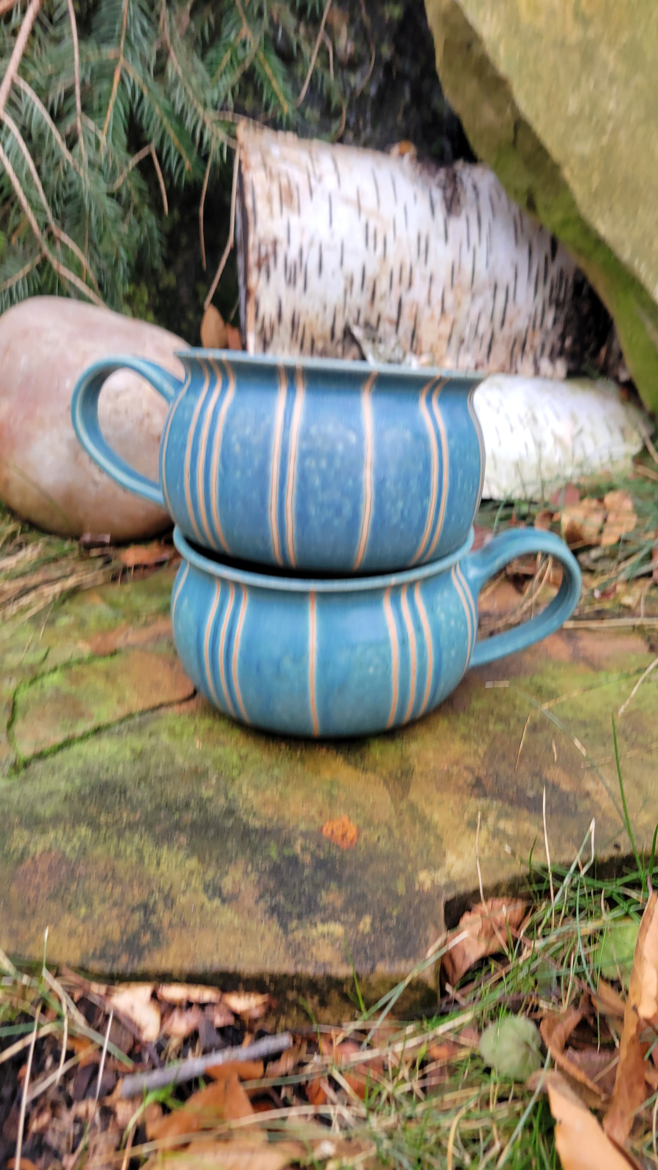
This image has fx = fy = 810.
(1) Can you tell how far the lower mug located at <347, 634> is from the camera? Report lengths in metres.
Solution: 0.277
